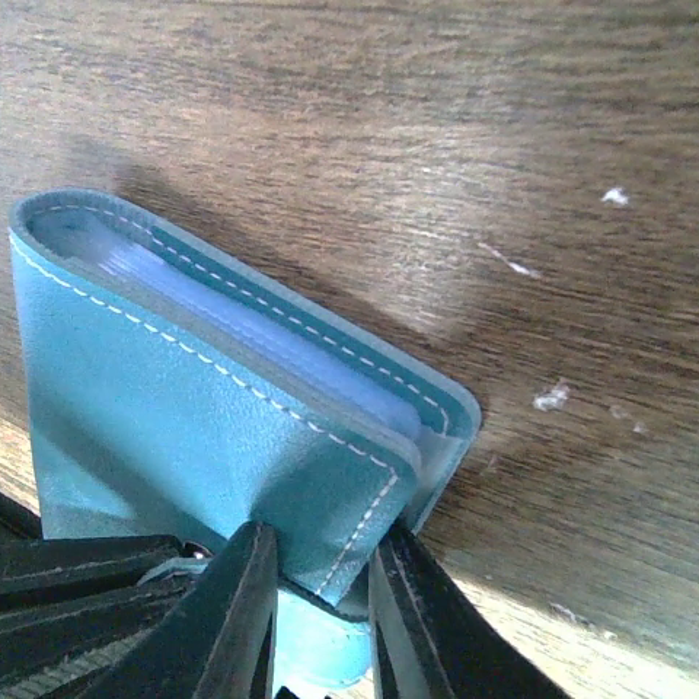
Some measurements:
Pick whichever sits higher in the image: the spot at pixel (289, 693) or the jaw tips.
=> In the image, the jaw tips appear higher than the spot at pixel (289, 693).
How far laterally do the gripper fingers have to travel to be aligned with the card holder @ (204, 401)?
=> About 0.018 m to the left, I think.
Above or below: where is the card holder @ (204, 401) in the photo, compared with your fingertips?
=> In the photo, the card holder @ (204, 401) is above the fingertips.
